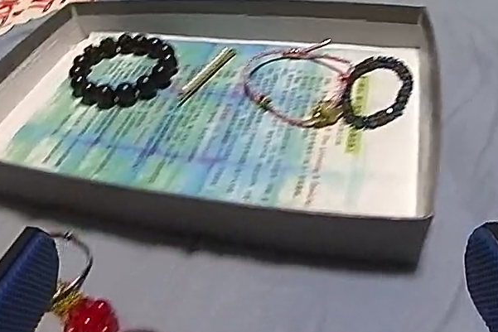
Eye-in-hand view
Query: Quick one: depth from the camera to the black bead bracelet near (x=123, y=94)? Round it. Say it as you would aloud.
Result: thirty-four centimetres
